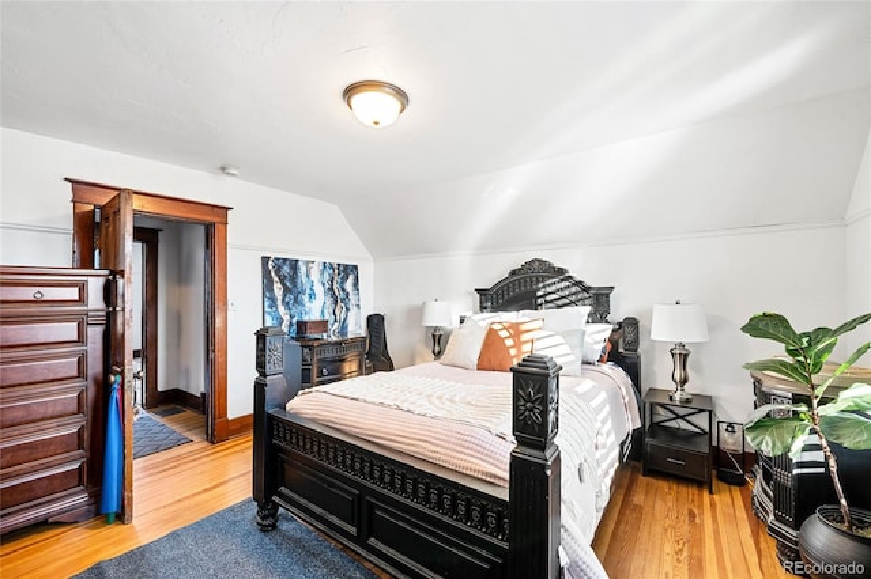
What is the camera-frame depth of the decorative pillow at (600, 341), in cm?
295.3
